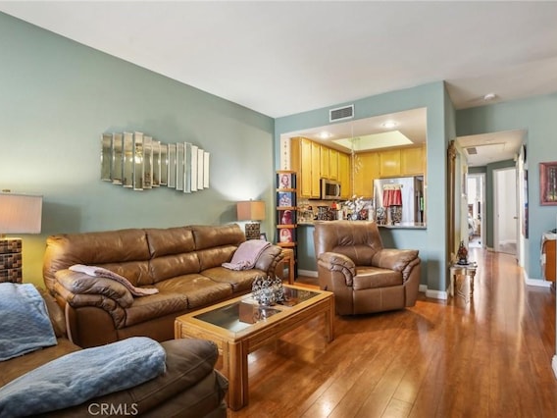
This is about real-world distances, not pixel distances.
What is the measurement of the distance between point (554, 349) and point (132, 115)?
4.58 meters

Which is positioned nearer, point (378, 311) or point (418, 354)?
point (418, 354)

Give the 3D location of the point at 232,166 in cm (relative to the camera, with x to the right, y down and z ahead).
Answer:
(-69, -65, 457)

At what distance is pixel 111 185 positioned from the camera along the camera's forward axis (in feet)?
10.6

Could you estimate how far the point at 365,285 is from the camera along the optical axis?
309 centimetres

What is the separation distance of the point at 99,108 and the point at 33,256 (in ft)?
5.06

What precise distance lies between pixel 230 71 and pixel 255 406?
3.32 m

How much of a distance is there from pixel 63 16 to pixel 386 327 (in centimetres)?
402

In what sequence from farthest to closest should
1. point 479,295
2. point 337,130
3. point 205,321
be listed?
point 337,130
point 479,295
point 205,321

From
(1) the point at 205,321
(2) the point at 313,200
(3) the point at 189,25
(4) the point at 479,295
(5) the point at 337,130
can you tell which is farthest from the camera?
(2) the point at 313,200

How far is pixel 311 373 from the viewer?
2.09 metres

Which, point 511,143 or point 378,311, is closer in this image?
point 378,311

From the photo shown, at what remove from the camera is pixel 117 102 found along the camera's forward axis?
328 centimetres

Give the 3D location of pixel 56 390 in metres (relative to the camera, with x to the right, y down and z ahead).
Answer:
(-0.56, 0.46, 0.78)

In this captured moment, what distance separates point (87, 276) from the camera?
228cm

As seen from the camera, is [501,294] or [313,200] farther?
[313,200]

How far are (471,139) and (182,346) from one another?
5.58 meters

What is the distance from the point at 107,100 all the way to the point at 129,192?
3.23 feet

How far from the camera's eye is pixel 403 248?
414 centimetres

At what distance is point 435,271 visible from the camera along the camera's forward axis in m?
3.74

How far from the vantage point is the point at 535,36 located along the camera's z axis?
2.72 metres

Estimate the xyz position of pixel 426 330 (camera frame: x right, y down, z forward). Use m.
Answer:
(1.41, 1.16, 2.77)

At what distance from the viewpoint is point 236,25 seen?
261 cm
